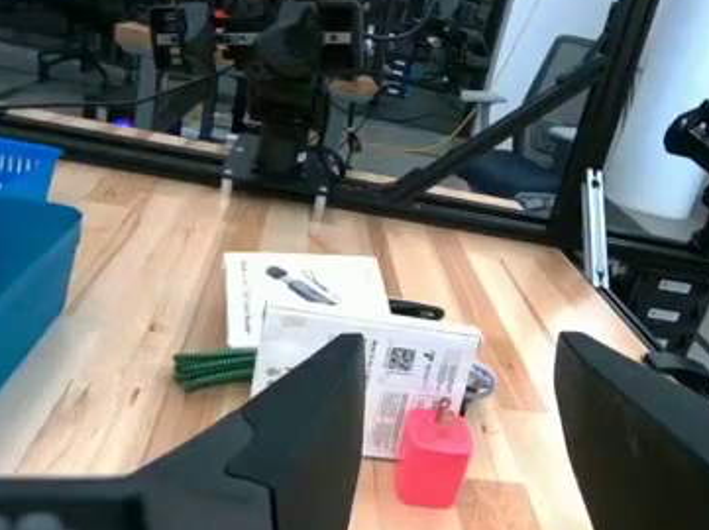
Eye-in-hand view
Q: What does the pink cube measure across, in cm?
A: About 3.6 centimetres across.
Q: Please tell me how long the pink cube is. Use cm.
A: 5.6 centimetres, roughly.
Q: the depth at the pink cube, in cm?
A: The camera is 31.9 centimetres from the pink cube.
